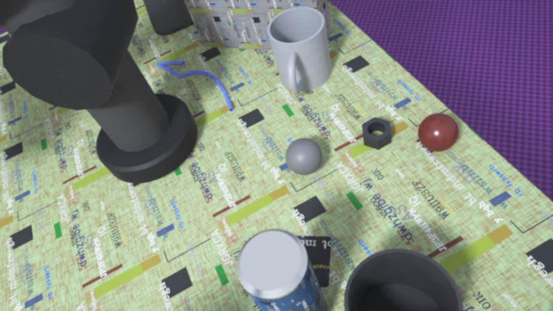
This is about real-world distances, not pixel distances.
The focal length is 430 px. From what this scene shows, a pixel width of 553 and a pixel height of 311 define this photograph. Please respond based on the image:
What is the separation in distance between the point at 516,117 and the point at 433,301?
1415mm

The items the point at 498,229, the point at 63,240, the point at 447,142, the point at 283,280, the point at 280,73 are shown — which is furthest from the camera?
the point at 280,73

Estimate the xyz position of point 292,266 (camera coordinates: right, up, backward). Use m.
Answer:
(0.011, -0.078, -0.304)

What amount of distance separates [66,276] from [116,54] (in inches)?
10.27

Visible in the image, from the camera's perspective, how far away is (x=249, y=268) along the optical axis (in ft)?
1.017

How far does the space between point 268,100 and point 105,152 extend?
0.221 metres

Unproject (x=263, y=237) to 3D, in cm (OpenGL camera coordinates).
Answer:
(-0.9, -6.1, -32.2)

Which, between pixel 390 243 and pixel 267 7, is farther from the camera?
pixel 267 7

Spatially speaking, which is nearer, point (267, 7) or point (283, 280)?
point (283, 280)

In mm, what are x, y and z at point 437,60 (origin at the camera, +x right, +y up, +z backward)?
(675, 398, -1818)

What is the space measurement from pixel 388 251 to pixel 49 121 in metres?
0.555

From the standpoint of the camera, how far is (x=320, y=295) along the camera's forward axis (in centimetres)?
36.1

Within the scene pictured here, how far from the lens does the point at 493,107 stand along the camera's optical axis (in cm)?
162.1

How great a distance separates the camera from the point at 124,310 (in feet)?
1.500

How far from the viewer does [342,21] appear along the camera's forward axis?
2.156 ft

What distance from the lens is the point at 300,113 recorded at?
1.858 ft

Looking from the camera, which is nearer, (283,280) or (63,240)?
(283,280)

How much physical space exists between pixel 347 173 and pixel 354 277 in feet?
0.553

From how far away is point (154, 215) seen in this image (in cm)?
52.0

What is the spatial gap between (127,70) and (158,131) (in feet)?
0.307

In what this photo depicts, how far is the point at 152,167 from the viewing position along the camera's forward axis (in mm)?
528

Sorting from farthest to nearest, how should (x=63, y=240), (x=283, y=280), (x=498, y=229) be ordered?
1. (x=63, y=240)
2. (x=498, y=229)
3. (x=283, y=280)

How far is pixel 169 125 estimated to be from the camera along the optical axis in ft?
1.819
